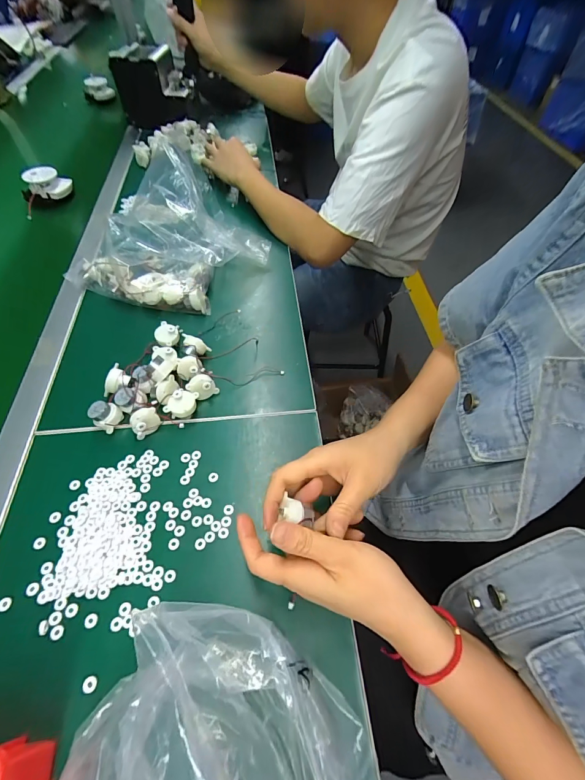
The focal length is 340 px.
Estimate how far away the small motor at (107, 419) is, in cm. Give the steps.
Edges: (91, 404), (118, 425)
True size ≈ 4.2 cm
Size in the image = √((118 − 91)² + (425 − 404)²) = 34 px
Depth = focal length × true size / size in the image = 340 × 4.2 / 34 = 42.0 cm
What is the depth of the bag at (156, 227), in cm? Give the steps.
Edges: (182, 151), (86, 289)
True size ≈ 27.2 cm
Size in the image = √((182 − 86)² + (289 − 151)²) = 168 px
Depth = focal length × true size / size in the image = 340 × 27.2 / 168 = 55.0 cm
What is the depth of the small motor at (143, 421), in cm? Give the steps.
Edges: (131, 429), (158, 414)
True size ≈ 3.7 cm
Size in the image = √((158 − 131)² + (429 − 414)²) = 31 px
Depth = focal length × true size / size in the image = 340 × 3.7 / 31 = 40.6 cm
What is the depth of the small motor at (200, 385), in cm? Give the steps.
Edges: (186, 390), (209, 375)
True size ≈ 3.6 cm
Size in the image = √((209 − 186)² + (390 − 375)²) = 27 px
Depth = focal length × true size / size in the image = 340 × 3.6 / 27 = 45.3 cm
